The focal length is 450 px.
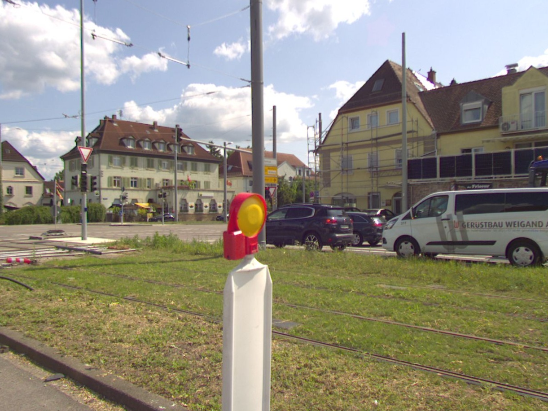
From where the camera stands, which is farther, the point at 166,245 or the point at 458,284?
the point at 166,245

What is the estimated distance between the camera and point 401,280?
9.84 meters

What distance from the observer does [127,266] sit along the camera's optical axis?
12081mm

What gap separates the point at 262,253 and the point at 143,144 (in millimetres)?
60492

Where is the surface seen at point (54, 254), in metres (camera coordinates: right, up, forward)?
(-7.84, -1.71, 15.64)

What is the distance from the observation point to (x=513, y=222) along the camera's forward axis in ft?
37.0

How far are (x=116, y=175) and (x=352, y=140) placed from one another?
42.4 metres

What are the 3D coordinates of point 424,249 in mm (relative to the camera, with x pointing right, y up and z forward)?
(4019, -1131, 12135)

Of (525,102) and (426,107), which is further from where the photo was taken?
(426,107)

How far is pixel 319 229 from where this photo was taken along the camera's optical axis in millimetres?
15019

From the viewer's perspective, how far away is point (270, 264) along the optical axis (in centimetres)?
1241

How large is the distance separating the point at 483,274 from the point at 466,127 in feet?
69.9

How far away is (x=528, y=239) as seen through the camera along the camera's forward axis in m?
11.3

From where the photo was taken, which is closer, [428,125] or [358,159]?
[428,125]

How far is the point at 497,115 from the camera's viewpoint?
28.0 m

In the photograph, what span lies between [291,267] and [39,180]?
74.4m

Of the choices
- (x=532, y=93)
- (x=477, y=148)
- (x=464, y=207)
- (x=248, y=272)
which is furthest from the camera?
(x=477, y=148)

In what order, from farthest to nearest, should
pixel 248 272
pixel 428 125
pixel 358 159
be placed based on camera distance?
pixel 358 159, pixel 428 125, pixel 248 272

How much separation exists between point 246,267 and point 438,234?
17.5ft

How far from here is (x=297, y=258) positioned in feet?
41.2

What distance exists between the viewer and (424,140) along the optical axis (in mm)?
30779

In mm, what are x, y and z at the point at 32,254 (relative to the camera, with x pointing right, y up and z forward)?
(-8305, -1627, 15055)

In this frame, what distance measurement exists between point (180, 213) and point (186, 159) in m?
10.6
